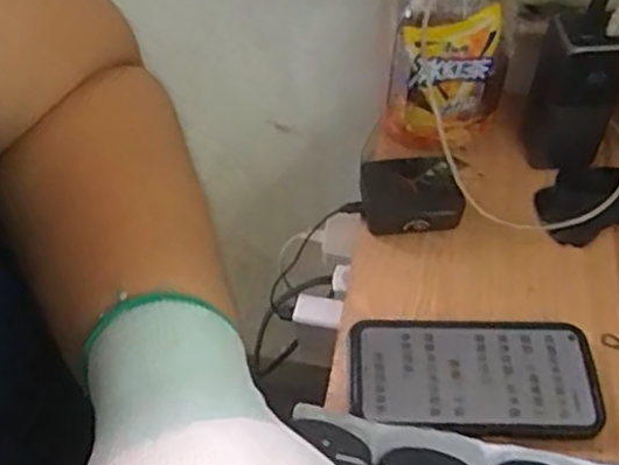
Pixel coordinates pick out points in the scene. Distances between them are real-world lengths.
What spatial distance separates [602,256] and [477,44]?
7.38 inches

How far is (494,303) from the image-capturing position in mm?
560

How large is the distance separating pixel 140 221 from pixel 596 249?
1.366 feet

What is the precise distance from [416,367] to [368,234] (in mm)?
119

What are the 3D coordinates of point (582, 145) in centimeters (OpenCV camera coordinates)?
(24.8, -7.9, 68.4)

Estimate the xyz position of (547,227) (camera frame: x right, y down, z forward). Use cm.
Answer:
(18.7, -0.5, 59.6)

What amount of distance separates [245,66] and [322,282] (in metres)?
0.236

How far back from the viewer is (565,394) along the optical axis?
508 mm

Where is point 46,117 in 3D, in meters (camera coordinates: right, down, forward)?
(-0.105, -0.046, 0.299)

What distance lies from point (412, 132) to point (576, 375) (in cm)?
23.2

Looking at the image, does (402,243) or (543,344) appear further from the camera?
(402,243)

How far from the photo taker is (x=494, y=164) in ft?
2.122

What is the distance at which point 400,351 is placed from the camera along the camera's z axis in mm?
525

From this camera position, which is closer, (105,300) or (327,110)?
(105,300)

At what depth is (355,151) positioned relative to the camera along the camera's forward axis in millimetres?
793

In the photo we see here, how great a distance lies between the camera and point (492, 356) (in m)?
0.522

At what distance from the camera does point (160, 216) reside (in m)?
0.291

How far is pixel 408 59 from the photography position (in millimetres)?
570

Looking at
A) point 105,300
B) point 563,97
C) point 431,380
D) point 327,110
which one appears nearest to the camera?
point 105,300

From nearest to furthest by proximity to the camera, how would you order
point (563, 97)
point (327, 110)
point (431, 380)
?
point (431, 380) < point (563, 97) < point (327, 110)

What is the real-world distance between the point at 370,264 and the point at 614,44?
240 millimetres

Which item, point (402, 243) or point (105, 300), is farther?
point (402, 243)

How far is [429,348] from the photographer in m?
0.525
